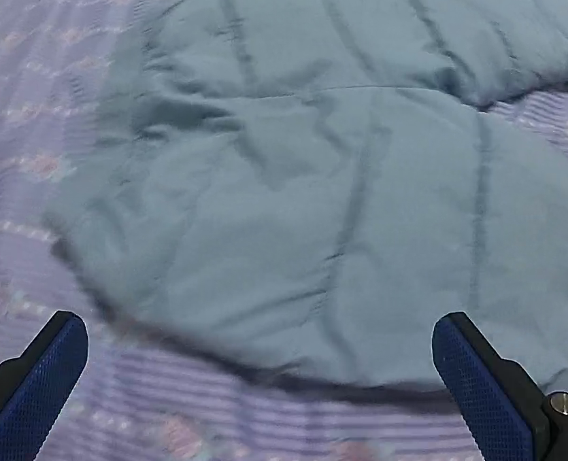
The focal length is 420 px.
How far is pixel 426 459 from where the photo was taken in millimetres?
171

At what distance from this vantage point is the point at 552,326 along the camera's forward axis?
171 mm

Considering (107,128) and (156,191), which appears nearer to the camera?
(156,191)

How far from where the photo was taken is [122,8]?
1.090 ft

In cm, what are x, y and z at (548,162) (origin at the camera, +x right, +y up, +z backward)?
(15.7, 3.7, -21.0)

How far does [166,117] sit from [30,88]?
0.531 feet

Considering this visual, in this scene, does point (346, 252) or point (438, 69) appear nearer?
point (346, 252)

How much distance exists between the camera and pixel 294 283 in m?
0.190

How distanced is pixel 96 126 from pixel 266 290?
17.7 cm

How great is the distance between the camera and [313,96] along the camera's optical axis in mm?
234

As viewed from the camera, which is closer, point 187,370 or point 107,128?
point 187,370

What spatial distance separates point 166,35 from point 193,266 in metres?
0.177

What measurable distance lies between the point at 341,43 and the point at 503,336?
20.2 centimetres

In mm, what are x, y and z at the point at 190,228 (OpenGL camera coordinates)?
(-46, 1, -205)

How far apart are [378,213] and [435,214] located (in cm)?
2.9

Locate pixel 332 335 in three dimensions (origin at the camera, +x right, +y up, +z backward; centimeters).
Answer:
(2.2, -4.6, -18.0)

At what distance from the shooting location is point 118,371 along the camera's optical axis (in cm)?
19.9

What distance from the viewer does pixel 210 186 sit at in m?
0.214

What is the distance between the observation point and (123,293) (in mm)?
197

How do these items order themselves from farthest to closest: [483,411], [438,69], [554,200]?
1. [438,69]
2. [554,200]
3. [483,411]

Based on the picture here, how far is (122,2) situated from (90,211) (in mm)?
243

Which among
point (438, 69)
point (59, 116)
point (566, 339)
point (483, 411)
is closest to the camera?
point (483, 411)

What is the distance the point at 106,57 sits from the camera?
303mm
